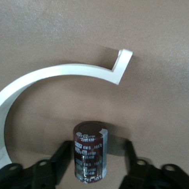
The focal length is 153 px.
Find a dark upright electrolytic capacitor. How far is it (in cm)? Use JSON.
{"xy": [90, 155], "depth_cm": 12.4}
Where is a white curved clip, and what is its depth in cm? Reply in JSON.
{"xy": [58, 72], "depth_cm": 10.8}
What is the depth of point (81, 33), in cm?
12.3
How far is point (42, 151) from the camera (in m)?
0.15
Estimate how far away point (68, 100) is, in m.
0.14
